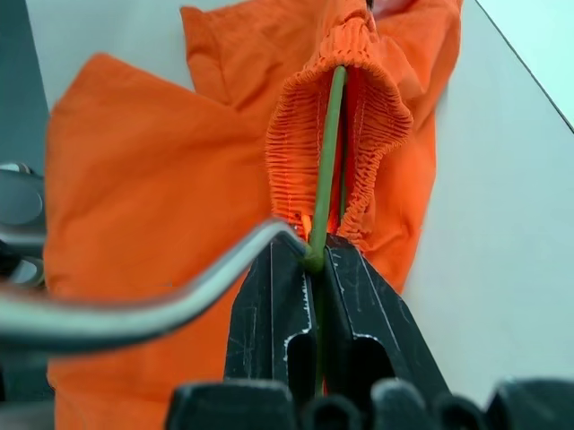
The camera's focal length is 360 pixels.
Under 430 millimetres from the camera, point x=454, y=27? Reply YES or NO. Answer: YES
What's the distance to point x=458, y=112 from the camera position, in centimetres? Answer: 29.5 centimetres
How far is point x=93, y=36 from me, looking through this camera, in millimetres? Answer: 302 millimetres
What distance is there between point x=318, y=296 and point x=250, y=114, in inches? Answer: 8.4 inches
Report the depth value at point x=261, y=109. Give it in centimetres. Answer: 26.9 centimetres
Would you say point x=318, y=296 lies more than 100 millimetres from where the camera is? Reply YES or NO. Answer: NO
